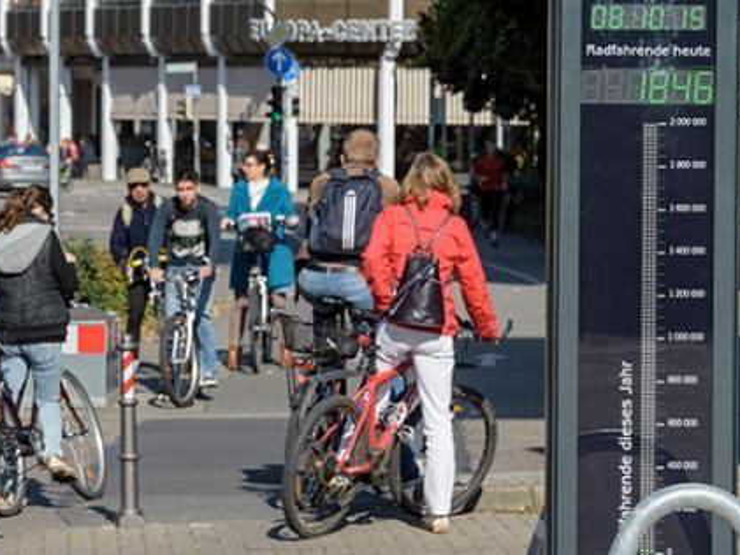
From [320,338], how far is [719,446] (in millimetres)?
3566

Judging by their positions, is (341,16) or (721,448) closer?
(721,448)

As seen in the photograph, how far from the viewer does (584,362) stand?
28.0 feet

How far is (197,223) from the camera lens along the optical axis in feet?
55.8

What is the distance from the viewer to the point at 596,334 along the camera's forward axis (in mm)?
8498

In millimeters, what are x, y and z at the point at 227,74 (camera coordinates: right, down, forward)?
(-4207, -6000, 70484)

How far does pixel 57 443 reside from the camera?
1211 cm

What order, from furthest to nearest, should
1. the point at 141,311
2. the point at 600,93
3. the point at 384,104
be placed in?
the point at 384,104, the point at 141,311, the point at 600,93

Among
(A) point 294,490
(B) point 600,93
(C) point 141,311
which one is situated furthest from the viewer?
(C) point 141,311

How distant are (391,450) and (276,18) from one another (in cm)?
5409

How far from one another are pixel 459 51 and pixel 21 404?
108 ft

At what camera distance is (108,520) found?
11.8 metres

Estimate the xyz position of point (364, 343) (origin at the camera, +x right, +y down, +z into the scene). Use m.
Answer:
(-0.03, 0.32, 11.42)

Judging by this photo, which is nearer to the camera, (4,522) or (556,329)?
(556,329)

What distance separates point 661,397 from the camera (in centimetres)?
853

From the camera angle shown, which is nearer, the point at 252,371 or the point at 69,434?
the point at 69,434

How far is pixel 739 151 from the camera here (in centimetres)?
847

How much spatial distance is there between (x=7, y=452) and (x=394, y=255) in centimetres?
222

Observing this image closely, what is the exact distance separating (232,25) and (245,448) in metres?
55.0

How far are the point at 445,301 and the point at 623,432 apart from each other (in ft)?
8.32

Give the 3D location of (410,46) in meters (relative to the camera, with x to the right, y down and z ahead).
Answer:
(1.14, -6.53, 67.54)

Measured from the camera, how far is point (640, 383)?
8.49 meters

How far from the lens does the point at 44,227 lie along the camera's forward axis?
12246mm
